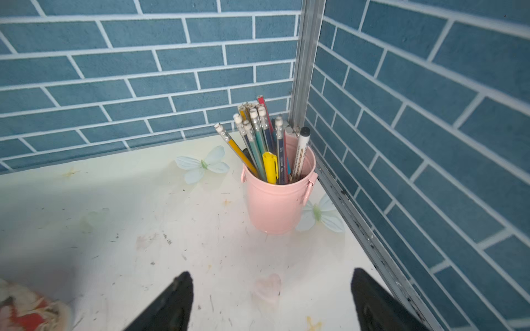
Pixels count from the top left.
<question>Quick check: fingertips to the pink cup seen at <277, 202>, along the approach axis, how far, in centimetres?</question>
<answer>Around 13.9 centimetres to go.</answer>
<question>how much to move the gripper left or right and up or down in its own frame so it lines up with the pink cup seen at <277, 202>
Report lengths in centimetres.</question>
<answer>Move 1.1 centimetres to the right and 5.6 centimetres down.</answer>
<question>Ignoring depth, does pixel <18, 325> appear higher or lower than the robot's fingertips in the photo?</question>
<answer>In the photo, pixel <18, 325> appears lower than the robot's fingertips.</answer>
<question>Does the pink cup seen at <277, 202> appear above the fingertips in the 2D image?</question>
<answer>Yes.</answer>
